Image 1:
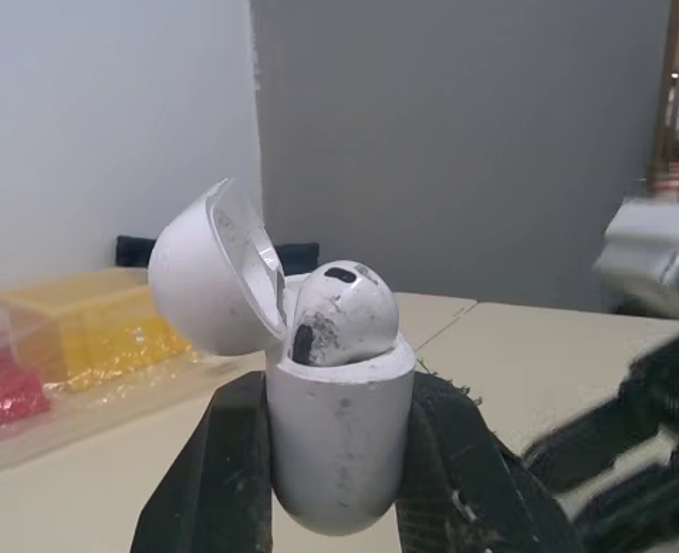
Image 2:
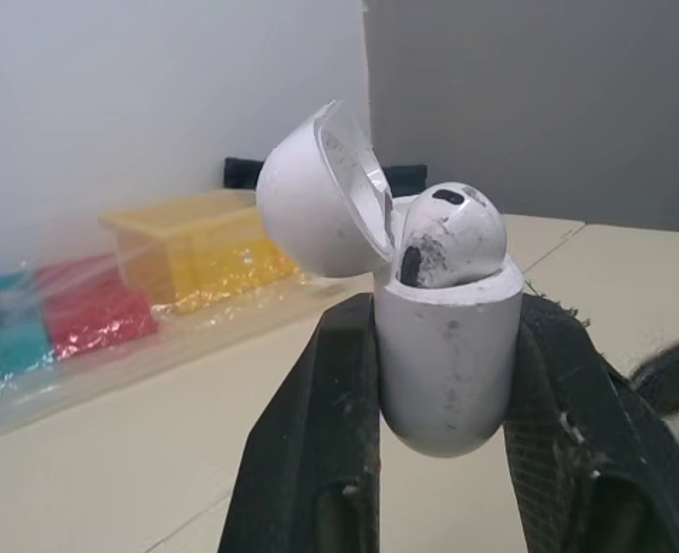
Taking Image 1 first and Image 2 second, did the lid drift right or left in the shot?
Right

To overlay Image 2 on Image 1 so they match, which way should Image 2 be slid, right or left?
Left

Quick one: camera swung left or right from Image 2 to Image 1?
Right

